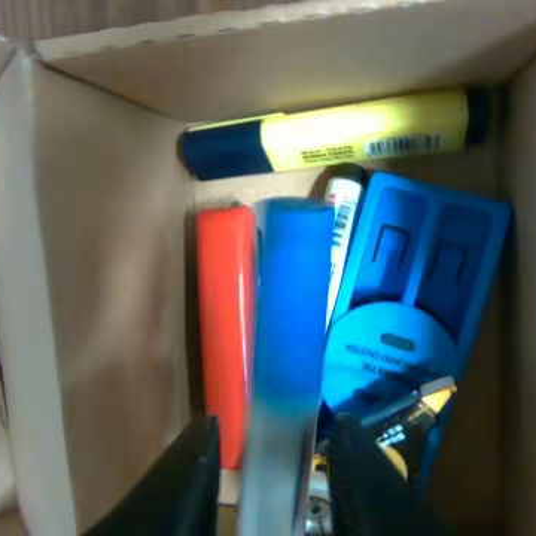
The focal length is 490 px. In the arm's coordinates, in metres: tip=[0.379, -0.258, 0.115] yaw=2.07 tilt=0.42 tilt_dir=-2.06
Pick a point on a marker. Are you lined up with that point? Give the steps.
Marker: at (344, 188)
Where the gripper would land: (324, 332)
Error right in the image: about 0.005 m
Error up in the image: about 0.055 m
Image right, in the arm's axes = (cos(yaw), sin(yaw)) = (cos(2.07), sin(2.07)) = (-0.479, 0.878)
Image up, in the arm's axes = (-sin(yaw), cos(yaw)) = (-0.878, -0.479)
Move = error right * image right + error up * image up = 0.005 * (-0.479, 0.878) + 0.055 * (-0.878, -0.479) = (-0.051, -0.022) m
New position = tip + move = (0.379, -0.258) + (-0.051, -0.022) = (0.328, -0.280) m
Length of the move = sqrt((-0.051)^2 + (-0.022)^2) = 0.056 m
Lined up (within 0.02 m)? 0.056 >= 0.02, so no
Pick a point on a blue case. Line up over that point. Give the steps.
Blue case: at (431, 230)
Where the gripper would land: (324, 332)
Error right in the image: about 0.038 m
Error up in the image: about 0.040 m
Image right, in the arm's axes = (cos(yaw), sin(yaw)) = (cos(2.07), sin(2.07)) = (-0.479, 0.878)
Image up, in the arm's axes = (-sin(yaw), cos(yaw)) = (-0.878, -0.479)
Move = error right * image right + error up * image up = 0.038 * (-0.479, 0.878) + 0.040 * (-0.878, -0.479) = (-0.053, 0.014) m
New position = tip + move = (0.379, -0.258) + (-0.053, 0.014) = (0.326, -0.244) m
Length of the move = sqrt((-0.053)^2 + 0.014^2) = 0.055 m
Lined up before the move (within 0.02 m)? 0.055 >= 0.02, so no
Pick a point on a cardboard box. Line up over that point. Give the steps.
Cardboard box: at (73, 106)
Where the gripper would land: (324, 332)
Error right in the image: about -0.067 m
Error up in the image: about 0.074 m
Image right, in the arm's axes = (cos(yaw), sin(yaw)) = (cos(2.07), sin(2.07)) = (-0.479, 0.878)
Image up, in the arm's axes = (-sin(yaw), cos(yaw)) = (-0.878, -0.479)
Move = error right * image right + error up * image up = -0.067 * (-0.479, 0.878) + 0.074 * (-0.878, -0.479) = (-0.033, -0.094) m
New position = tip + move = (0.379, -0.258) + (-0.033, -0.094) = (0.346, -0.352) m
Length of the move = sqrt((-0.033)^2 + (-0.094)^2) = 0.100 m
Lined up before the move (within 0.02 m)? 0.100 >= 0.02, so no
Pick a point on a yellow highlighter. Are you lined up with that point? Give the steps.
Yellow highlighter: at (436, 121)
Where the gripper would land: (324, 332)
Error right in the image: about 0.037 m
Error up in the image: about 0.079 m
Image right, in the arm's axes = (cos(yaw), sin(yaw)) = (cos(2.07), sin(2.07)) = (-0.479, 0.878)
Image up, in the arm's axes = (-sin(yaw), cos(yaw)) = (-0.878, -0.479)
Move = error right * image right + error up * image up = 0.037 * (-0.479, 0.878) + 0.079 * (-0.878, -0.479) = (-0.087, -0.005) m
New position = tip + move = (0.379, -0.258) + (-0.087, -0.005) = (0.292, -0.263) m
Length of the move = sqrt((-0.087)^2 + (-0.005)^2) = 0.087 m
Lined up (within 0.02 m)? 0.087 >= 0.02, so no
